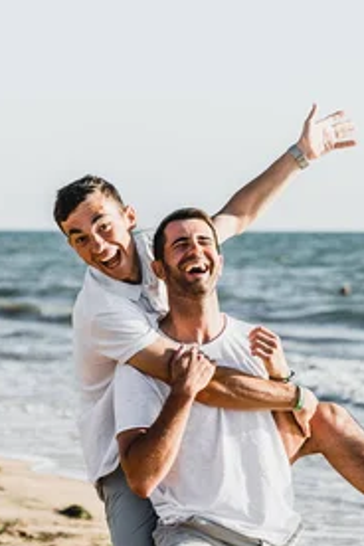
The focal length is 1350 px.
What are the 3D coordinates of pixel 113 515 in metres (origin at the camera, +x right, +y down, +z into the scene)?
(-0.22, 0.78, 4.34)

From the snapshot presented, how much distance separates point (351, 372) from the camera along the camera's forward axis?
688 inches

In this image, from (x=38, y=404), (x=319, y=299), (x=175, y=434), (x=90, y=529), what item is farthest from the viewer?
(x=319, y=299)

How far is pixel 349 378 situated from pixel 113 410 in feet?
41.3

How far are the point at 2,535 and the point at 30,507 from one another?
82cm

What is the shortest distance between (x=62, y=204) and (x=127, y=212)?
0.28 m

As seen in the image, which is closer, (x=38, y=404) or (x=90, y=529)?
(x=90, y=529)

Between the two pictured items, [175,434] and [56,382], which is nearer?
[175,434]

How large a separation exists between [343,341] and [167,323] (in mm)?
19425

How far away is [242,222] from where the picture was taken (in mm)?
5075

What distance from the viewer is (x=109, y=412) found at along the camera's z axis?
4.39m

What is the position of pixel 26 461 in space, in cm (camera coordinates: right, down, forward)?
(-124, 151, 1083)

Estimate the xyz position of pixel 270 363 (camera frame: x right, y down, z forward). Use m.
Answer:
(0.28, 0.29, 4.32)

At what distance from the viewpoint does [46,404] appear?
1434 cm

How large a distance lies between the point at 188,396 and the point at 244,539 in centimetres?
50

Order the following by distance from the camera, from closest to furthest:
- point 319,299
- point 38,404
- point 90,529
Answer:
point 90,529
point 38,404
point 319,299

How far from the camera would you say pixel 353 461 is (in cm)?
445

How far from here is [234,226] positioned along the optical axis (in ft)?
16.4

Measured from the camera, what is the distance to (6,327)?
27014 mm

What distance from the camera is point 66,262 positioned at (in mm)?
60475

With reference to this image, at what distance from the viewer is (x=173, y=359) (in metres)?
4.09

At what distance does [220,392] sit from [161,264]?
1.54ft

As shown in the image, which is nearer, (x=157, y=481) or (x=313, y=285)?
(x=157, y=481)
